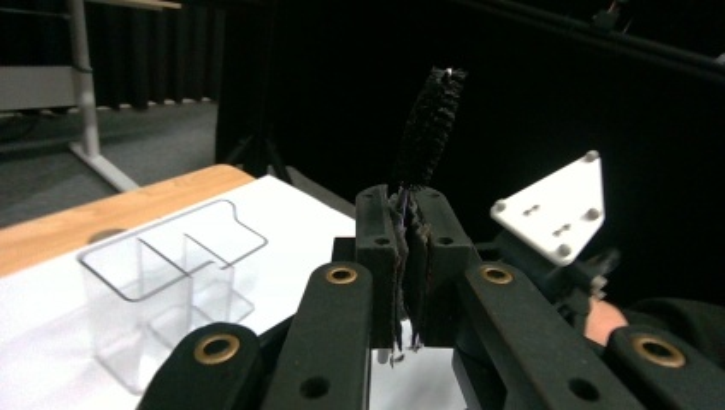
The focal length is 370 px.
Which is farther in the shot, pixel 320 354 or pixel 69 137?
pixel 69 137

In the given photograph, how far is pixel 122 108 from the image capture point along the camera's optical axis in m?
2.119

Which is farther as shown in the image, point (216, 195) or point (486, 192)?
point (486, 192)

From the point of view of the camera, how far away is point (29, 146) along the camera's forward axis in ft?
5.064

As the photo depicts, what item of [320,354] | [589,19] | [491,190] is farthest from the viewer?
[491,190]

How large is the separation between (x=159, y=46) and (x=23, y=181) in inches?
42.49

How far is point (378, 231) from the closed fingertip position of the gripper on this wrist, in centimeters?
2.9

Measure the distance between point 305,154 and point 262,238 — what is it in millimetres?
1200

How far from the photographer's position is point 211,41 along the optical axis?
91.91 inches

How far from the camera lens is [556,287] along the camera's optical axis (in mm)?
229

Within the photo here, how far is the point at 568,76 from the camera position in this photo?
0.931 metres

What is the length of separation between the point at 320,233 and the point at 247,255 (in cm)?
20.5

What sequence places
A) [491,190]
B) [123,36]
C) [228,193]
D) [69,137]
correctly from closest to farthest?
[228,193], [491,190], [69,137], [123,36]

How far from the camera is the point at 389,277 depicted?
0.260 feet

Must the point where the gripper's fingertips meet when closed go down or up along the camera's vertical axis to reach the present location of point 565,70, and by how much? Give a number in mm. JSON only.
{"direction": "up", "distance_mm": 348}

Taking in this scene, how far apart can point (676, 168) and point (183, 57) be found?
7.899 feet

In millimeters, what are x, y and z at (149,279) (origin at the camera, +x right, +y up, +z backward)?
(-166, -58, -288)

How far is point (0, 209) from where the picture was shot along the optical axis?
1.241 meters

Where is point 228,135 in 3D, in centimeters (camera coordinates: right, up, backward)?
(-54.4, 28.2, -149.9)

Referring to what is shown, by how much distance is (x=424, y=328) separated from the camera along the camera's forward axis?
0.083m

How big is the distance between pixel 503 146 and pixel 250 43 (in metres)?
0.957

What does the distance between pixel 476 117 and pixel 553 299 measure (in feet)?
3.057

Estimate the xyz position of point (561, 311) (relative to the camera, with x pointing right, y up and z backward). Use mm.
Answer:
(123, -66, -228)

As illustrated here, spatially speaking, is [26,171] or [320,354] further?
[26,171]

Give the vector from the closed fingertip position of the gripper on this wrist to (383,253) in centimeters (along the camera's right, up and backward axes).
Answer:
(-0.5, -0.3, 3.5)

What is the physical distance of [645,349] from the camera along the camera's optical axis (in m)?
0.056

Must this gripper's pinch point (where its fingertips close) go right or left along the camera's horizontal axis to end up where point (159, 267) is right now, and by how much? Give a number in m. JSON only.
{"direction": "left", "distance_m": 0.162}
